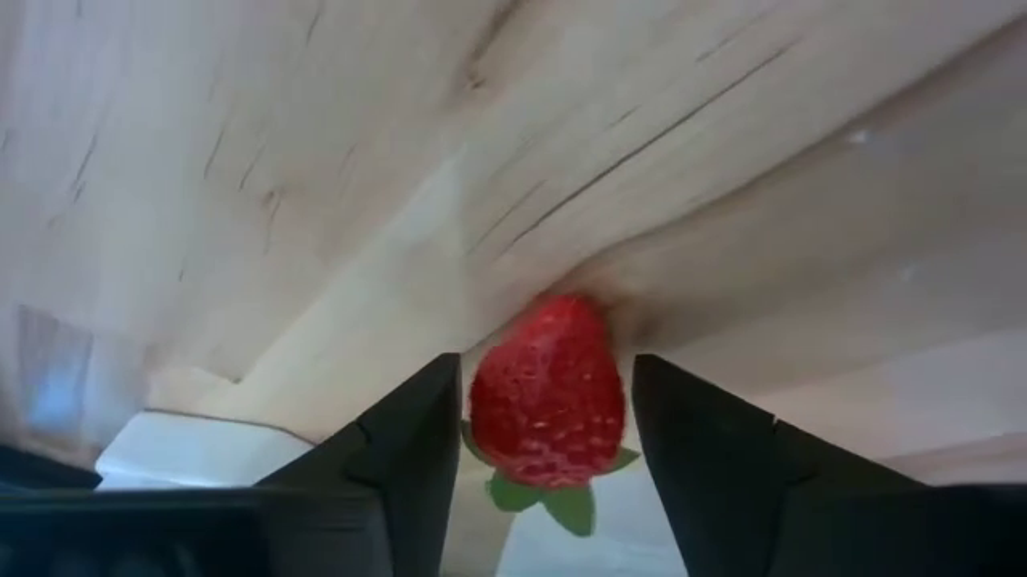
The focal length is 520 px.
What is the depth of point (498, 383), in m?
0.10
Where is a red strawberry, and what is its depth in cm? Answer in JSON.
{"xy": [546, 393], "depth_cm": 9.8}
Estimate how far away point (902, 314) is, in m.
0.09
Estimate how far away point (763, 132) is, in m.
0.07
